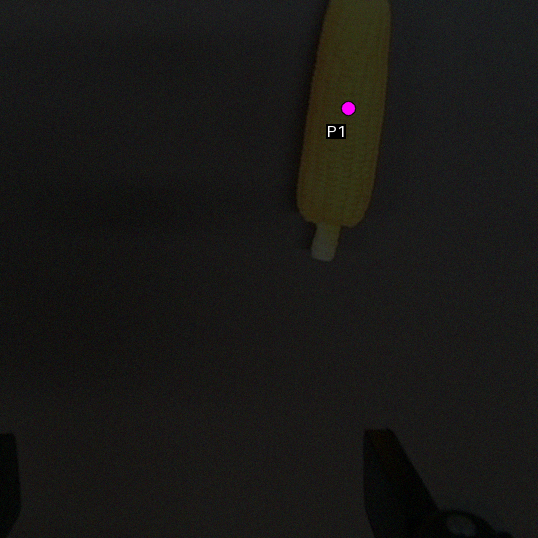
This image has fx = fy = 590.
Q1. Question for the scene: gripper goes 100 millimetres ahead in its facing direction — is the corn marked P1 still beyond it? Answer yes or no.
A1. Yes

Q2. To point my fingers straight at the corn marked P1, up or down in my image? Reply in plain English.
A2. In the gripper's camera frame, the direction toward the corn marked P1 is up.

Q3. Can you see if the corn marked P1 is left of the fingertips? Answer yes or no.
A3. No

